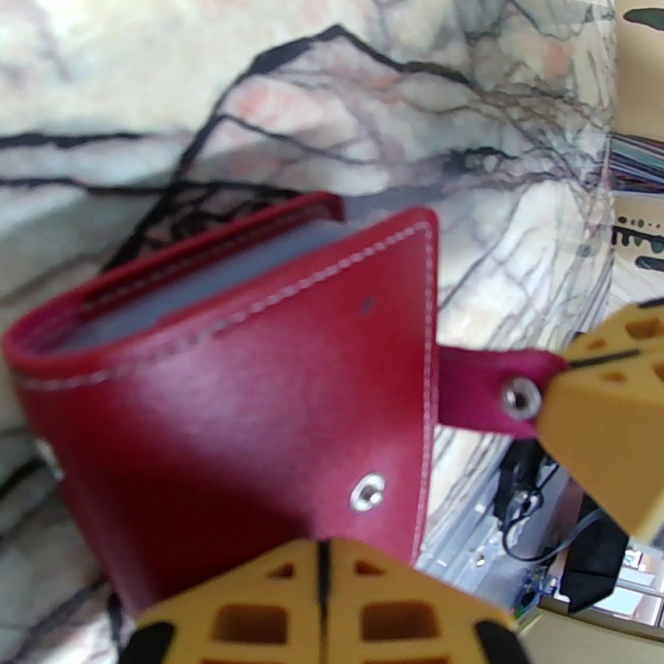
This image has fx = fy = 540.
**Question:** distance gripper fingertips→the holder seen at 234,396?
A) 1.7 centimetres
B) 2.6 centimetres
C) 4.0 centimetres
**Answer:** C)

